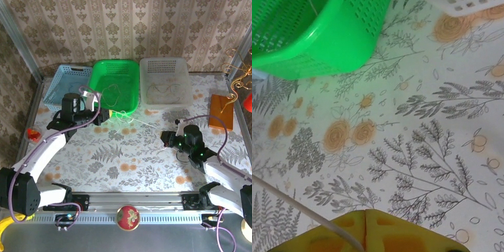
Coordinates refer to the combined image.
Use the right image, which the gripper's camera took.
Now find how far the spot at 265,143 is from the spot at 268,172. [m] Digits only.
0.057
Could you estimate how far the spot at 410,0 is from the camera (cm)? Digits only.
31.3
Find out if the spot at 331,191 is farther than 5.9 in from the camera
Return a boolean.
true
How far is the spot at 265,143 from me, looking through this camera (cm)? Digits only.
39.5
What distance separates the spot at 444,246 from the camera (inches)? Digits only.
2.6
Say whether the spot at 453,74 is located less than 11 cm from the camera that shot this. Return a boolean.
false
